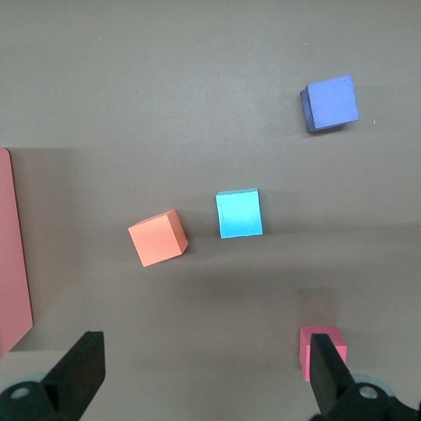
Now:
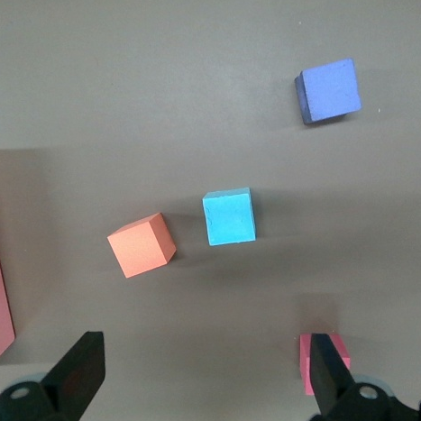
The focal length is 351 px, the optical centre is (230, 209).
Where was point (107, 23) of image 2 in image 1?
[135, 39]
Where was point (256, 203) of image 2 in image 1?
[263, 202]
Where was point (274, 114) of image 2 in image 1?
[281, 122]
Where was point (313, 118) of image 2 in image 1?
[316, 126]
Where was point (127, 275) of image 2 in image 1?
[144, 264]
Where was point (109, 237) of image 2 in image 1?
[130, 229]
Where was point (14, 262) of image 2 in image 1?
[37, 253]
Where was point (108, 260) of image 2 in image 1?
[125, 252]
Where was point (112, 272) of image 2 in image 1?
[128, 264]
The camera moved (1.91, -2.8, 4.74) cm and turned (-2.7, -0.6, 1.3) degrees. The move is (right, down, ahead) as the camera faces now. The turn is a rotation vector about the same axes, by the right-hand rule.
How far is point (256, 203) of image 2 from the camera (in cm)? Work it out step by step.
In image 1: (263, 202)
Lens distortion: small
Corrected for the turn = (263, 202) rotated by (2.7, 0.6, -1.3) degrees = (266, 185)
Shift in y = 185 − 203 = -18 px
Pixels from centre = 185 − 209 = -24 px
Depth = (focal length × move down − pixels from centre × move ahead) ÷ shift = (351 × (-2.8) − (-24) × 4.74) ÷ (-18) = (-982.8 − (-113.76)) ÷ (-18) = -869.04 ÷ (-18) = 48.3 cm
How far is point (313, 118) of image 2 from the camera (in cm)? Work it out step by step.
In image 1: (316, 126)
Lens distortion: small
Corrected for the turn = (316, 126) rotated by (2.7, 0.6, -1.3) degrees = (319, 106)
Shift in y = 106 − 118 = -12 px
Pixels from centre = 106 − 209 = -103 px
Depth = (focal length × move down − pixels from centre × move ahead) ÷ shift = (351 × (-2.8) − (-103) × 4.74) ÷ (-12) = (-982.8 − (-488.22)) ÷ (-12) = -494.58 ÷ (-12) = 41.2 cm
